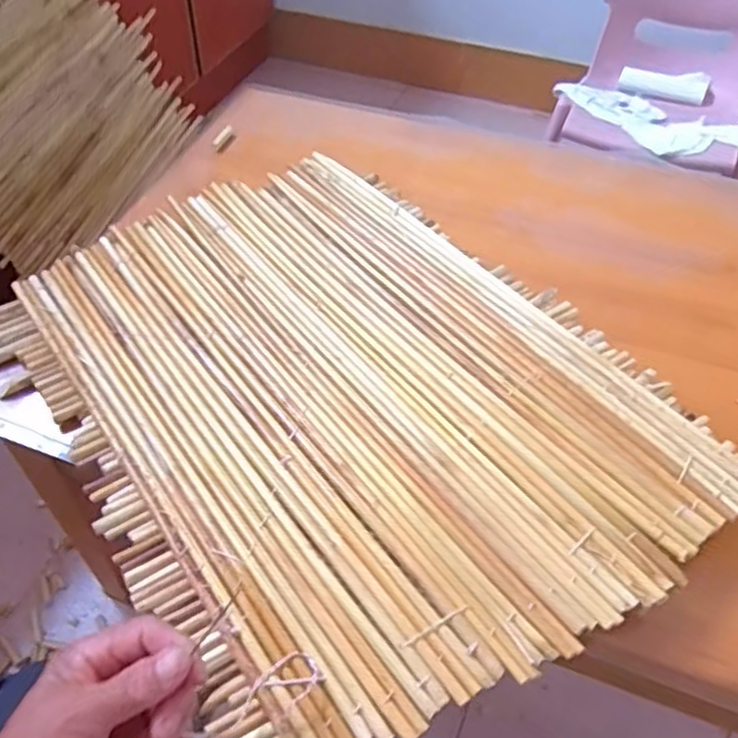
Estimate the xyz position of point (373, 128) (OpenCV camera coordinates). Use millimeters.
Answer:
(3, -303, 873)

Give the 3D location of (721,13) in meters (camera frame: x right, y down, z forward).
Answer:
(0.563, -0.569, 1.152)

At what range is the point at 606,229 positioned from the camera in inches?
28.53

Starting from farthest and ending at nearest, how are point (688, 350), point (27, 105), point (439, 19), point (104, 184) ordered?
point (439, 19)
point (104, 184)
point (27, 105)
point (688, 350)

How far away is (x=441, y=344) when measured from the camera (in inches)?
23.08

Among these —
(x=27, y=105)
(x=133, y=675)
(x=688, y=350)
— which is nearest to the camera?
(x=133, y=675)

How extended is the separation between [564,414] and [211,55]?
132.5 centimetres

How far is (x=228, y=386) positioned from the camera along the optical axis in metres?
0.566

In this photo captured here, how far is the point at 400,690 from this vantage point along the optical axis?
40.5cm

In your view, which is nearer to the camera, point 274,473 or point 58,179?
point 274,473

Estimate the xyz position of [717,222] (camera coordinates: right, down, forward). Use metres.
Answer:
(0.361, -0.152, 0.739)

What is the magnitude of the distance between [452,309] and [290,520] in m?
0.246

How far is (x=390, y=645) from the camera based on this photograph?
1.397 ft

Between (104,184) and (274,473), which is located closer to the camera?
(274,473)

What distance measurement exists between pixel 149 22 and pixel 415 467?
3.396 ft

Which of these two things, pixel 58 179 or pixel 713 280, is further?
pixel 58 179

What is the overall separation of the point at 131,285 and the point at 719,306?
552 millimetres

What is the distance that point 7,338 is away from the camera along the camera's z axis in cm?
60.2

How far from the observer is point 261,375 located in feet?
1.878

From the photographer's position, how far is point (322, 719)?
0.395m

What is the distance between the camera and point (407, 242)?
67.8 cm

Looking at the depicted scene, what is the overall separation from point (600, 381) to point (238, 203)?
40.4cm

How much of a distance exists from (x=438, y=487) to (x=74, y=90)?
37.05 inches
